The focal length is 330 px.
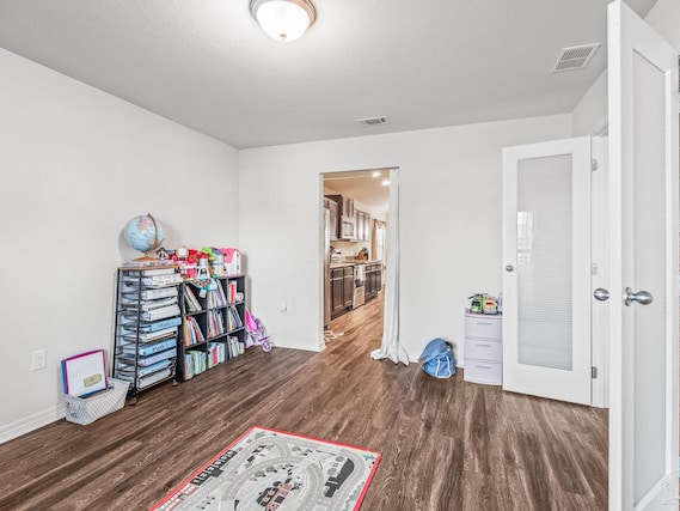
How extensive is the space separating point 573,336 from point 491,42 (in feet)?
7.25

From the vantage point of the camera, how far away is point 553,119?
315 cm

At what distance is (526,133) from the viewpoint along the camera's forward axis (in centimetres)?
322

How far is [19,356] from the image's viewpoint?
2252 mm

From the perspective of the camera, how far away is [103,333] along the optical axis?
2765mm

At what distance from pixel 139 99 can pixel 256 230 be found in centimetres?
187

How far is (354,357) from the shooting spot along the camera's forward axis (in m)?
3.77

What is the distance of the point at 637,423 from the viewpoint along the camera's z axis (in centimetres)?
122

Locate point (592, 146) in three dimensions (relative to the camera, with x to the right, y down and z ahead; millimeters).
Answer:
(1898, -818, 2480)

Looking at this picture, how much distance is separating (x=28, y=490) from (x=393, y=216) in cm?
338

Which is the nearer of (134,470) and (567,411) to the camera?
(134,470)

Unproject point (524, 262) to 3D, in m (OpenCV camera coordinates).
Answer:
(1.54, 0.06, 2.76)

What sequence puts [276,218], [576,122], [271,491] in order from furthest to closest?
[276,218], [576,122], [271,491]

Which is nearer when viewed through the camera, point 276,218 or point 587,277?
point 587,277

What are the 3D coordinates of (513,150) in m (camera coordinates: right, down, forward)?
(1.46, -0.88, 2.78)

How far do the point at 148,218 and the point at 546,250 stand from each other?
3.35m

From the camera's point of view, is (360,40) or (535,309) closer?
(360,40)

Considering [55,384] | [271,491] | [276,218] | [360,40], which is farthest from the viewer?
[276,218]

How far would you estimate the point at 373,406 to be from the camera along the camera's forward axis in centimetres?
258

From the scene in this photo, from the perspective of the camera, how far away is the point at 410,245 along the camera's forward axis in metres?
3.65

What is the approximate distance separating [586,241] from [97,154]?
12.9 feet

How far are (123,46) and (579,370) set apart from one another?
155 inches

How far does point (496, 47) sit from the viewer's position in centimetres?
211
